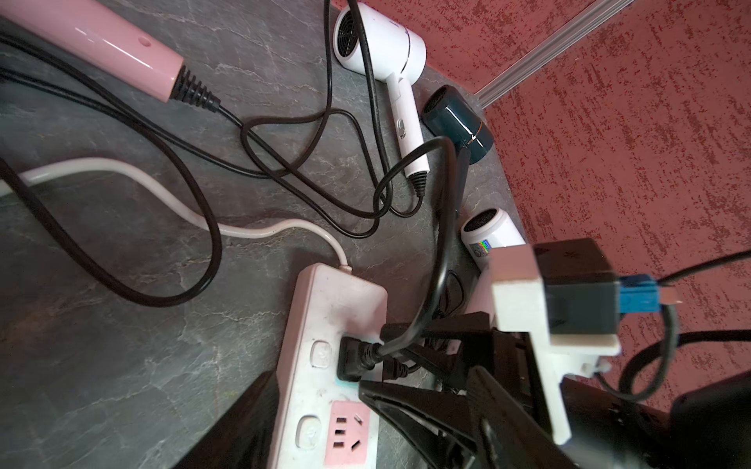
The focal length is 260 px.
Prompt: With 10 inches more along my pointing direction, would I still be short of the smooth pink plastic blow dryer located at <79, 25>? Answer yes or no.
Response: no

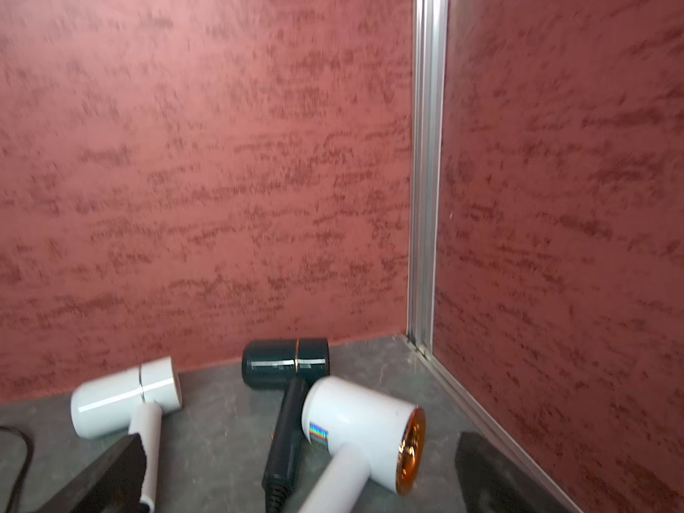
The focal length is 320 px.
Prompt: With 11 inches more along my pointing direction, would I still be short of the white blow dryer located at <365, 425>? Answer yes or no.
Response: no

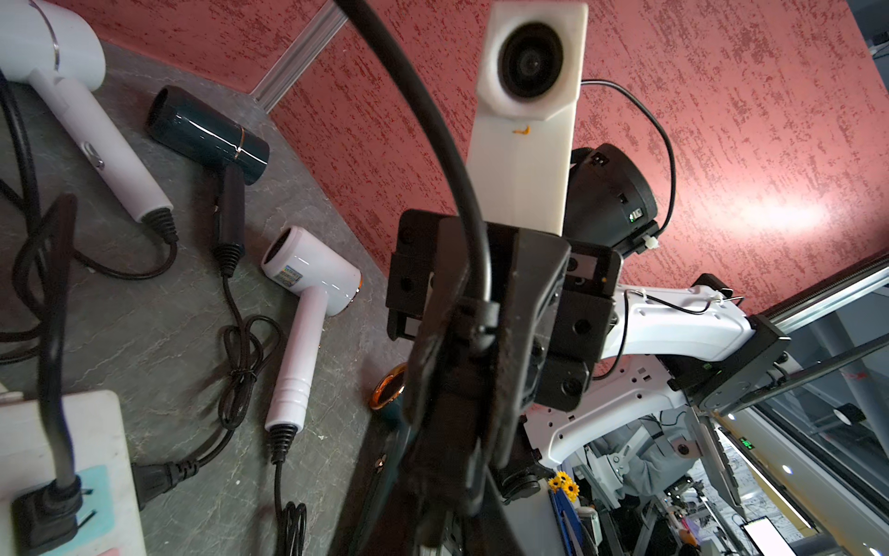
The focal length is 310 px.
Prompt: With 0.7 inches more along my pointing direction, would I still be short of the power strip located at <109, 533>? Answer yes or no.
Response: yes

